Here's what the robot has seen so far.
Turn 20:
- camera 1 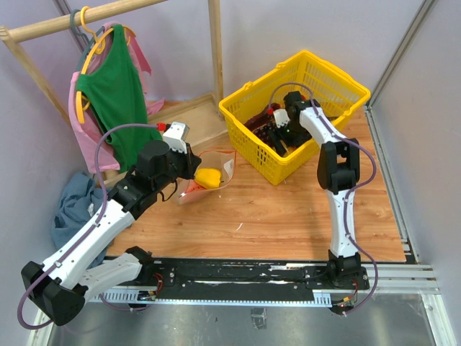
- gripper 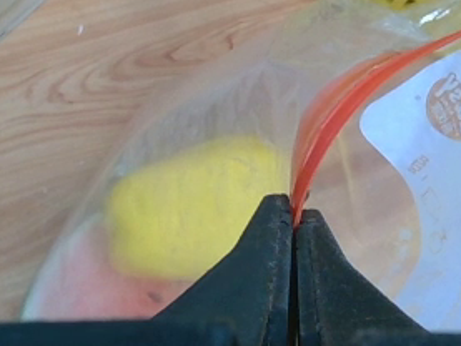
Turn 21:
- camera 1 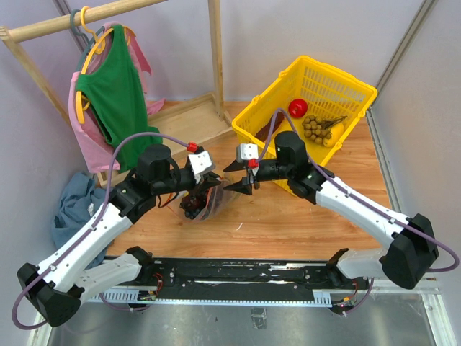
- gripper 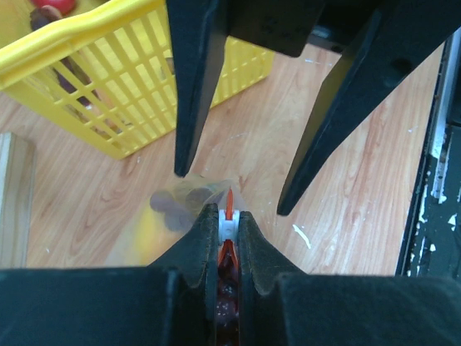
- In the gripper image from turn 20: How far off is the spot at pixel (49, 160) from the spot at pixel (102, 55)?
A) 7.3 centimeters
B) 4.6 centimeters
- A)
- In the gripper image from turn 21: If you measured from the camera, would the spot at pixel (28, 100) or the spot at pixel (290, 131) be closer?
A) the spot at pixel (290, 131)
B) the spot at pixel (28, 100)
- B)
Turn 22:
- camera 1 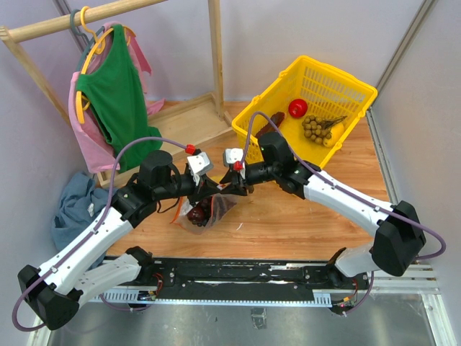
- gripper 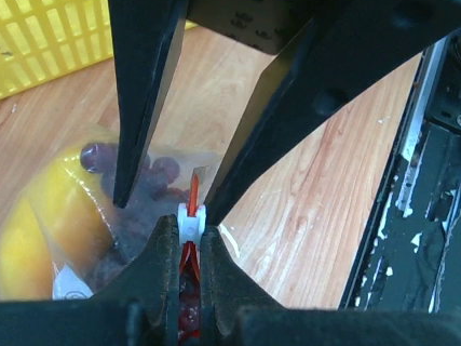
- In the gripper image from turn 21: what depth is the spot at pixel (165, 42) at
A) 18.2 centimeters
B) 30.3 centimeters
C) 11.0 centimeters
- B)
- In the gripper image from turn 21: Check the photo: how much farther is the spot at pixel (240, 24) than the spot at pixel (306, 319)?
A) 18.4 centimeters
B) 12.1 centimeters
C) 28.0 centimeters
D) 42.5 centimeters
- B)
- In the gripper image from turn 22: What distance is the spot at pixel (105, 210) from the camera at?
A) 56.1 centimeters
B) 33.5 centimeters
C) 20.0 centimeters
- C)
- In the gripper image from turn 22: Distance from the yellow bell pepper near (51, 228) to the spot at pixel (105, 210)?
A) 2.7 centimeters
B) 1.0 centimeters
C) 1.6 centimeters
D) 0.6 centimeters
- A)
